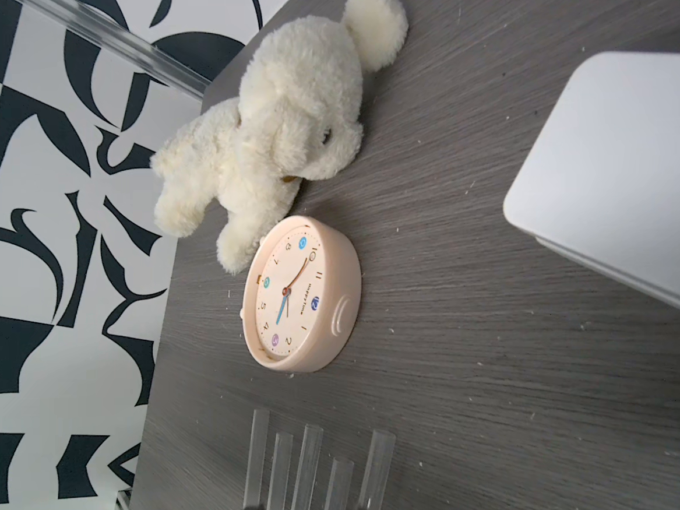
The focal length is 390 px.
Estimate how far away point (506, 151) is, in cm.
23.3
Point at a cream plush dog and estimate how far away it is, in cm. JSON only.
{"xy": [281, 135], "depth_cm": 28.4}
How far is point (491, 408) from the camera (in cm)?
21.6
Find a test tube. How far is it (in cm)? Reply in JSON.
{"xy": [312, 434], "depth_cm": 31.7}
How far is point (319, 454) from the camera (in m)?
0.312
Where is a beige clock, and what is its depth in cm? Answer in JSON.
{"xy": [300, 305], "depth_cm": 31.1}
